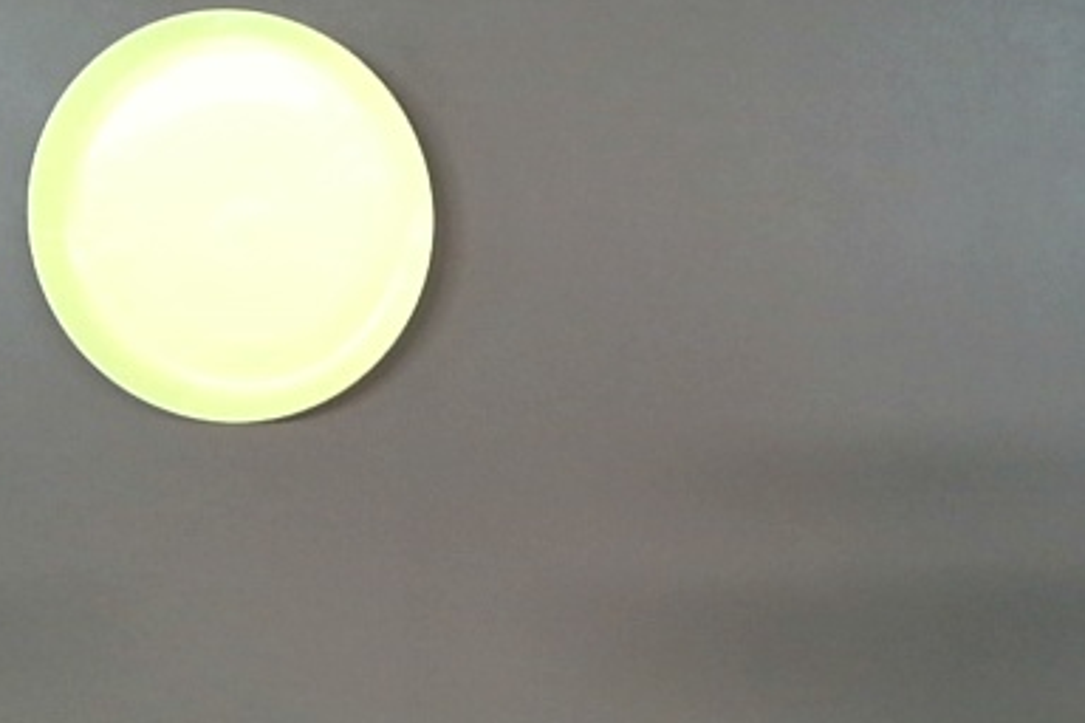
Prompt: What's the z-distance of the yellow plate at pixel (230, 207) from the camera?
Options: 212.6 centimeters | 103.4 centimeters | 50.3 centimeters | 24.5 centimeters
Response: 50.3 centimeters

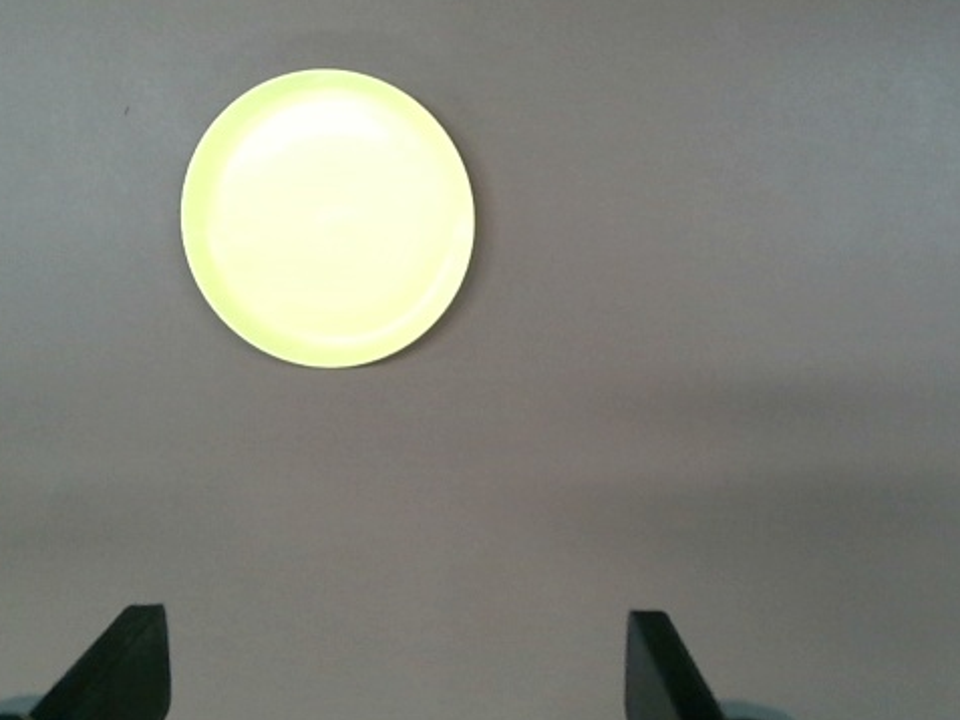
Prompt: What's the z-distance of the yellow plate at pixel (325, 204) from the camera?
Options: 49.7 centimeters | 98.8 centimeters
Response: 49.7 centimeters

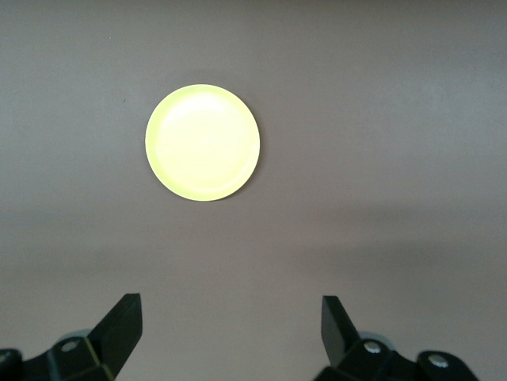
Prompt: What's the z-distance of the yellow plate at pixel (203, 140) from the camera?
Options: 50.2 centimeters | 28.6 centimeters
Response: 50.2 centimeters

